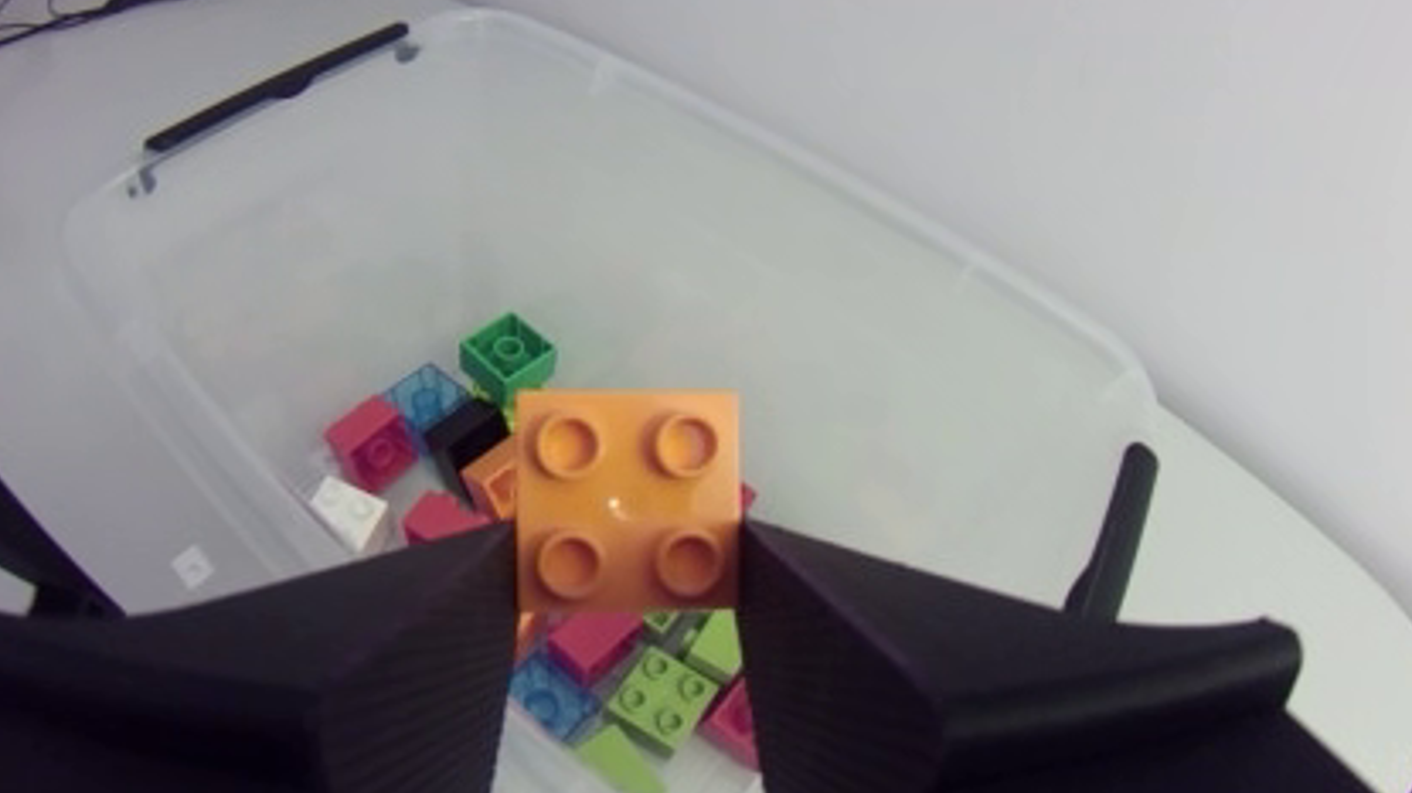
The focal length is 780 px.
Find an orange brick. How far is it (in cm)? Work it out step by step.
Location: (627, 491)
Opposite edges: (518, 502), (740, 502)
Size in pixels = 740 − 518 = 222 px
True size ≈ 3.0 cm
Depth = focal length × true size ÷ size in pixels = 780 × 3.0 ÷ 222 = 10.5 cm
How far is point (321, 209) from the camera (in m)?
0.264
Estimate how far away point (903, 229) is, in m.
0.222
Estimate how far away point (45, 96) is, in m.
0.526
